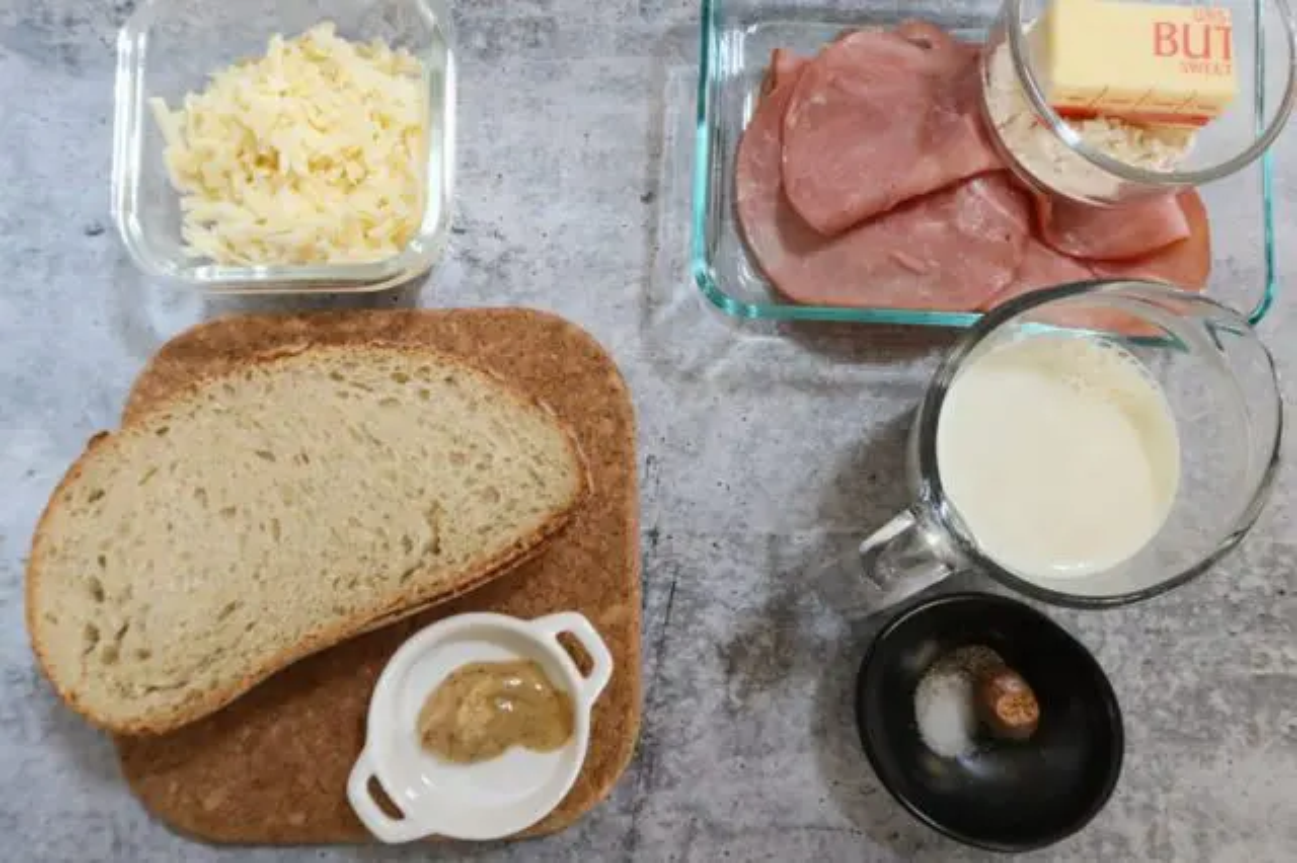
Q1. Planning a pinch grasp: is the black ceramic bowl near (996, 768) narrower than the 19 centimeters finger gap?
A1. yes

Q2. Judging by the image, how wide do you think the glass measuring cup is?
A2. ~10.1 centimeters

Q3. Which has the bigger maximum extent, the glass measuring cup or the slice of bread near (282, 523)?
A3. the slice of bread

